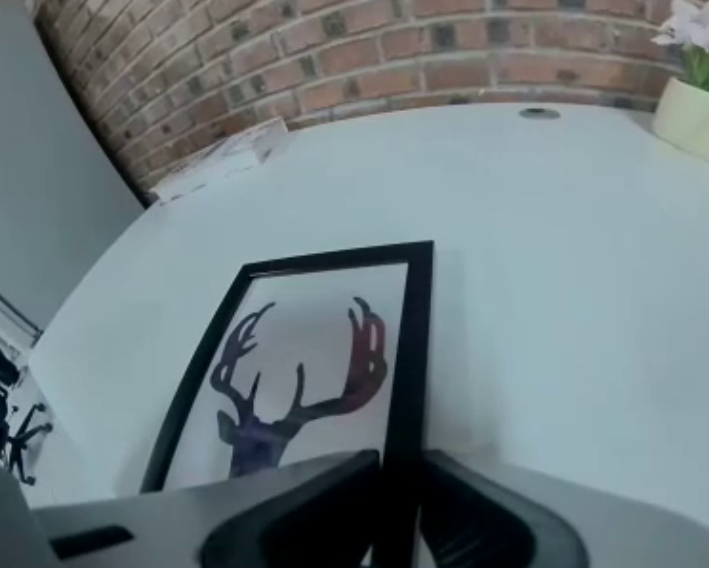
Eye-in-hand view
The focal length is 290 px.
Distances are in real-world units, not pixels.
Euclidean distance the spot at pixel <629, 359> to the spot at pixel <610, 387>: 1 inch
the printed booklet @ <218, 157> camera range: 19 inches
the spot at pixel <256, 292> distance to camera: 8 inches
the spot at pixel <631, 414> camera depth: 4 inches
the spot at pixel <239, 349> camera depth: 7 inches
distant one of the spot at pixel <145, 172>, the spot at pixel <610, 387>: the spot at pixel <145, 172>
